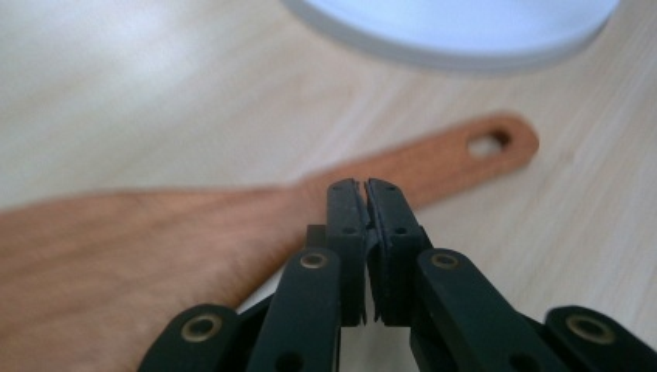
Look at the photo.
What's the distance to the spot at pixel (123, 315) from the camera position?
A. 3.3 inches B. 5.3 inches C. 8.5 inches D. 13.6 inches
A. 3.3 inches

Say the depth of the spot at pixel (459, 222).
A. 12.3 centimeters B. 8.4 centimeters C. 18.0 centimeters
A. 12.3 centimeters

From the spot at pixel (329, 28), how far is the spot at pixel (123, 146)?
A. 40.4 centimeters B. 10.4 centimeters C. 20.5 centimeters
B. 10.4 centimeters

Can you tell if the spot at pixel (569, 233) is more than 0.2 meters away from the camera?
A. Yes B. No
B. No

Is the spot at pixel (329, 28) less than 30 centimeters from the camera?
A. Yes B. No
A. Yes

